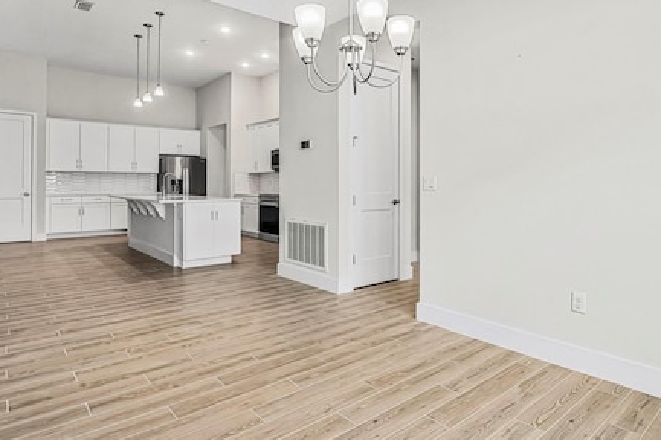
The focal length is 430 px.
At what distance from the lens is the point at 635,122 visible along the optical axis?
2207 mm

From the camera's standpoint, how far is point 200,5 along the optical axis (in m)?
5.20

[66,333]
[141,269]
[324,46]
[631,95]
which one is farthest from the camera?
[141,269]

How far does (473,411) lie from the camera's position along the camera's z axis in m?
2.11

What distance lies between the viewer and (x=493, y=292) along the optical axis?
9.74ft

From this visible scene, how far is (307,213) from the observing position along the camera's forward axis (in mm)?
4643

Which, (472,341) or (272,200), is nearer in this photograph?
(472,341)

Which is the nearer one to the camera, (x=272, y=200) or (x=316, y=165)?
(x=316, y=165)

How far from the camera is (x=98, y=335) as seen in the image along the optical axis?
323 centimetres

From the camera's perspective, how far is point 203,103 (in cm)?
952

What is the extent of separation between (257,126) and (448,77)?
222 inches

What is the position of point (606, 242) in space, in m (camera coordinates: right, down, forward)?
(1.59, 0.12, 2.38)

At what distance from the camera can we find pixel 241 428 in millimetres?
2023

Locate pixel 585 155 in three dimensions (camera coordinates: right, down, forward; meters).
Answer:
(1.51, -0.39, 2.42)

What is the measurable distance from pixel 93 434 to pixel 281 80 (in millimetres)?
3949

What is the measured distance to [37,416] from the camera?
2167 mm

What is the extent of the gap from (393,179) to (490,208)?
1817 millimetres

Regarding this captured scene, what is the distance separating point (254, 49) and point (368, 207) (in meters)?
3.95

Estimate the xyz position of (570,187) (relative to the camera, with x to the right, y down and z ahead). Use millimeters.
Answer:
(1455, -203, 2496)

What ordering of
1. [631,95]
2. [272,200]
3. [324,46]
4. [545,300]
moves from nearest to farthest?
[631,95] < [545,300] < [324,46] < [272,200]

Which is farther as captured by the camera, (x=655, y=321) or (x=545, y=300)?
(x=545, y=300)

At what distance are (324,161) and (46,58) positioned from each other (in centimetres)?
629

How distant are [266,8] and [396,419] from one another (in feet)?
11.7
